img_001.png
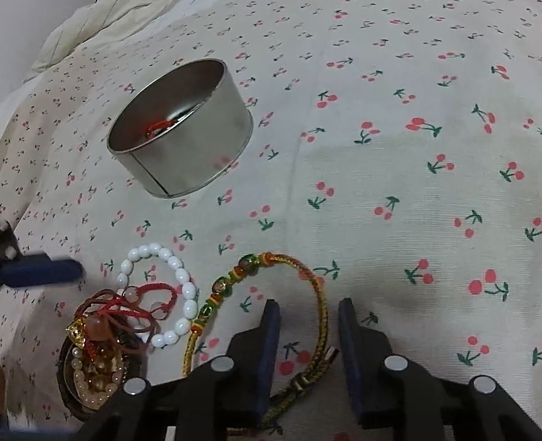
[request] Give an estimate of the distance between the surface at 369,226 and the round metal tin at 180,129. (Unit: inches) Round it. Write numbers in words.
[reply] four inches
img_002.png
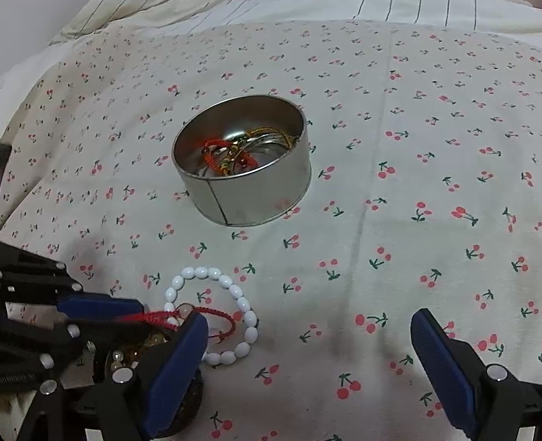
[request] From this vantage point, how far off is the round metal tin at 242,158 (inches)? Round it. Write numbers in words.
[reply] nine inches
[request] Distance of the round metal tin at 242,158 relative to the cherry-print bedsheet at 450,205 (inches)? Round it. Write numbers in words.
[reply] six inches
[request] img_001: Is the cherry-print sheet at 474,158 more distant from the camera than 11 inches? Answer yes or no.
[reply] no
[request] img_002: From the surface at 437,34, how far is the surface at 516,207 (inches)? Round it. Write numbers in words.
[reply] twelve inches
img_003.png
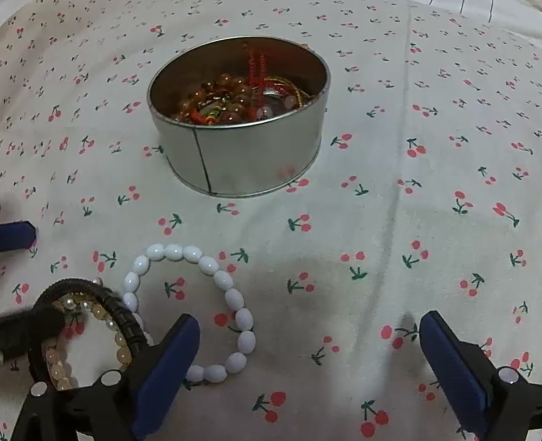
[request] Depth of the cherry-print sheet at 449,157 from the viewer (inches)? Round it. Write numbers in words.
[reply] six inches
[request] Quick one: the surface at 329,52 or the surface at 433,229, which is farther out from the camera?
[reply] the surface at 329,52
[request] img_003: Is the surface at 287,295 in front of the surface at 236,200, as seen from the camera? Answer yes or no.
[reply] yes
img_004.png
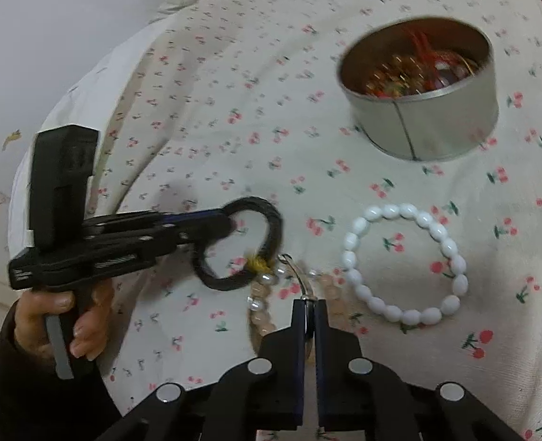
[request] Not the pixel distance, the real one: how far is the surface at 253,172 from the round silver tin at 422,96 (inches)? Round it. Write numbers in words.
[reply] six inches
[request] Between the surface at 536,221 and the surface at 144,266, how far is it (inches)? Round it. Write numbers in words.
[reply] nine inches
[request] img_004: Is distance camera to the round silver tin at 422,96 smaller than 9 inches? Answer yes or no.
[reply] yes
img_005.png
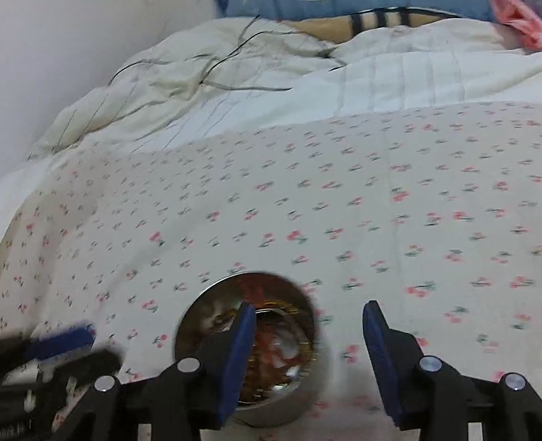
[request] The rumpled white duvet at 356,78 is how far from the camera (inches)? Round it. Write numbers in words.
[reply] nineteen inches
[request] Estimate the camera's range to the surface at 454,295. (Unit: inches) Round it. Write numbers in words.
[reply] seven inches
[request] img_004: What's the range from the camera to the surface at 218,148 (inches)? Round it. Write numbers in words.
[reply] twelve inches
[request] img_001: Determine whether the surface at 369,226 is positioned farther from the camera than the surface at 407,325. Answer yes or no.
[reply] yes
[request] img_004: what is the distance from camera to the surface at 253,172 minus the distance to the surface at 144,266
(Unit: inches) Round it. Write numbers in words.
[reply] three inches
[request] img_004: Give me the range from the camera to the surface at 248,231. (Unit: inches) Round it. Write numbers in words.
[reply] eight inches
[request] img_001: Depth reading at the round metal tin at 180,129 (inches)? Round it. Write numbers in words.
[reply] six inches
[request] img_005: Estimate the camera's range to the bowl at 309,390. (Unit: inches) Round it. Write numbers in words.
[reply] six inches
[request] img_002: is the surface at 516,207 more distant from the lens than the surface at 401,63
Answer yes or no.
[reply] no
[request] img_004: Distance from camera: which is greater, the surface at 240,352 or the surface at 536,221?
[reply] the surface at 240,352
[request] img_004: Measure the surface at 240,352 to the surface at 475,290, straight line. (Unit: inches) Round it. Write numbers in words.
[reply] five inches
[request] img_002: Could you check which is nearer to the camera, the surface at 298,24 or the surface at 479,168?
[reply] the surface at 479,168
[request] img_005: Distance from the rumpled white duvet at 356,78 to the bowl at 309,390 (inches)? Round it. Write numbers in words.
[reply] twenty inches
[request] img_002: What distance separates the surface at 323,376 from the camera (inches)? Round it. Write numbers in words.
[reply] five inches
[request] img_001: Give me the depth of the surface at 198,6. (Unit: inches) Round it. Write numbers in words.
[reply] eighteen inches
